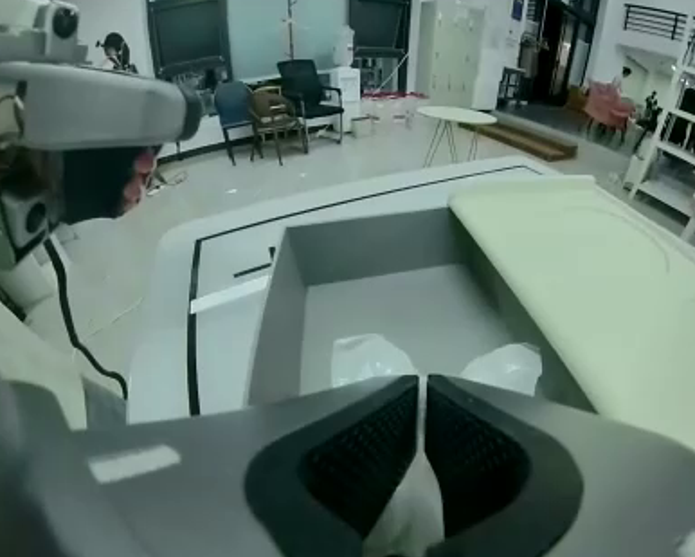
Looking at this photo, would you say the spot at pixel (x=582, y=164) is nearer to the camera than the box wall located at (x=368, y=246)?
no
